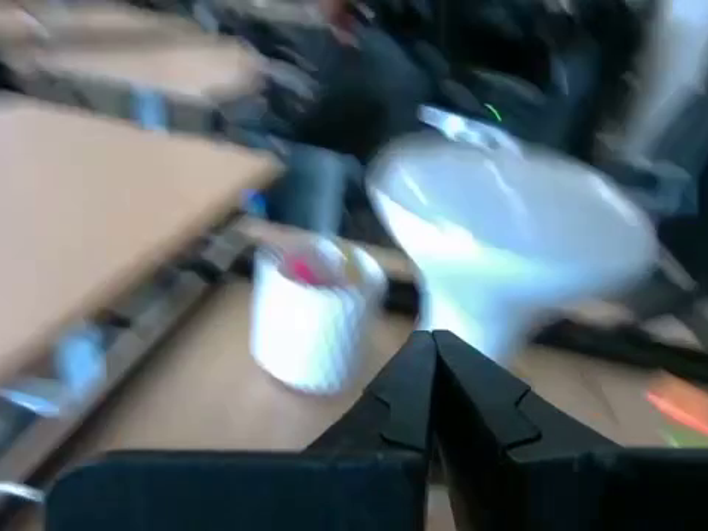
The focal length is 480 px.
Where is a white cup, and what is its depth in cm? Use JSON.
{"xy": [311, 319], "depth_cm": 44.5}
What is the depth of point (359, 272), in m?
0.510
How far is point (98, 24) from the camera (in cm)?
234.5
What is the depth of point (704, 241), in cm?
278.7
